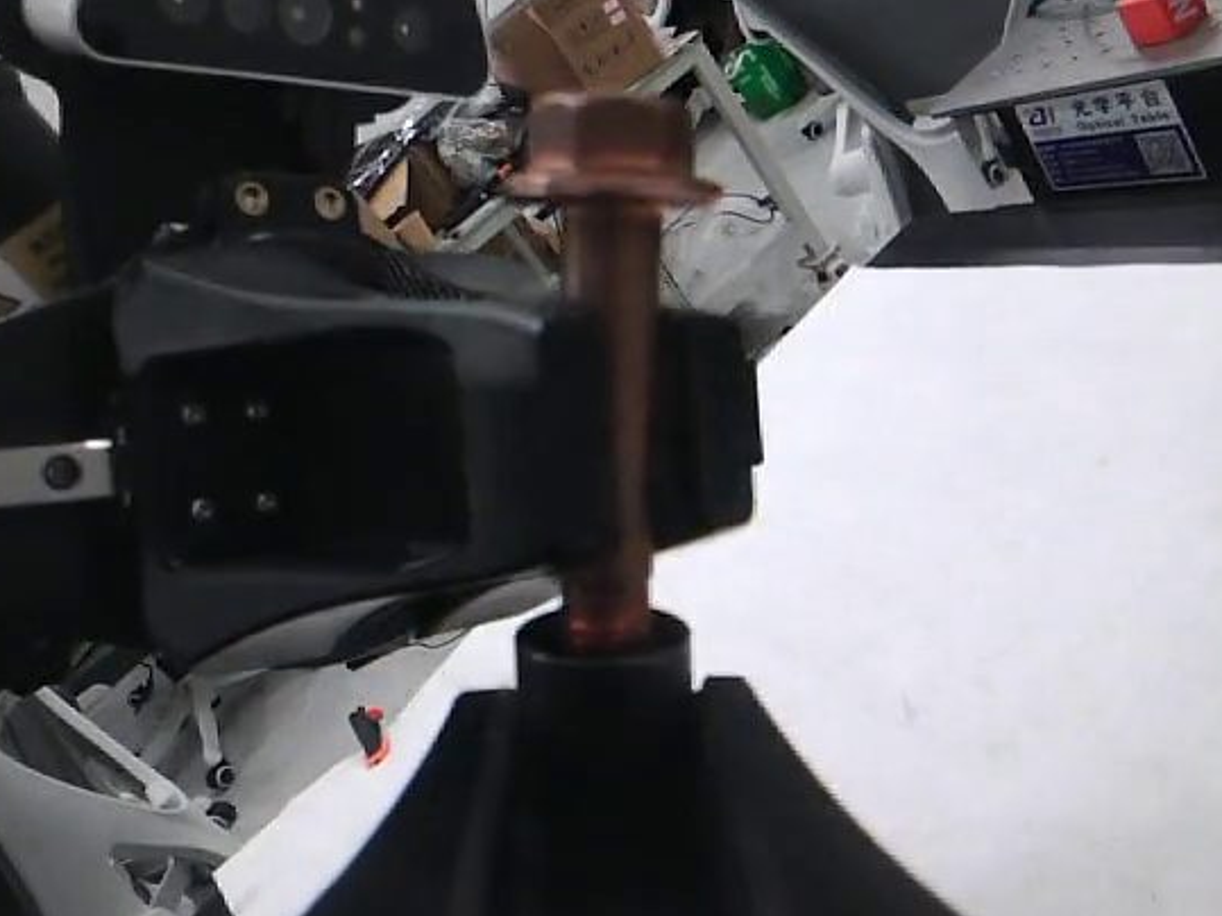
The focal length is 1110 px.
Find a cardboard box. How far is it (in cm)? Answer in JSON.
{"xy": [579, 35], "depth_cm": 236.3}
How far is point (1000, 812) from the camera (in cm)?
38.3
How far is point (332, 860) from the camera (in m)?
0.61
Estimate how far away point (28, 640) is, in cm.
17.3
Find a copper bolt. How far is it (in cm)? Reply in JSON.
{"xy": [611, 155], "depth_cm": 9.5}
